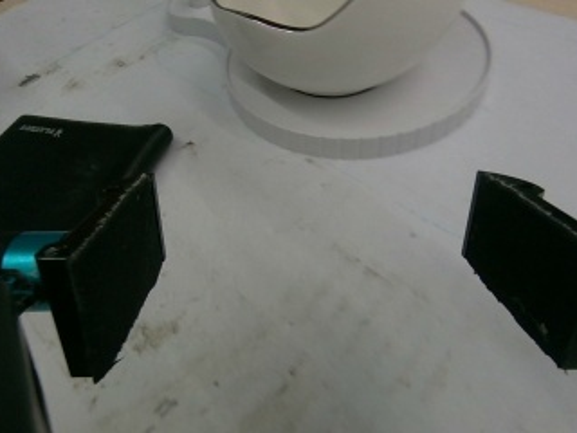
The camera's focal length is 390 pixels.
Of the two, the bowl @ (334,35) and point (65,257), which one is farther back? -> bowl @ (334,35)
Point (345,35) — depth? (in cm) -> 16.6
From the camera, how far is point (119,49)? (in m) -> 0.310
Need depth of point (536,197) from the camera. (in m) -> 0.087
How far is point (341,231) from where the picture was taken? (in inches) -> 7.3
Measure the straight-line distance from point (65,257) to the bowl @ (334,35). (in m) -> 0.142
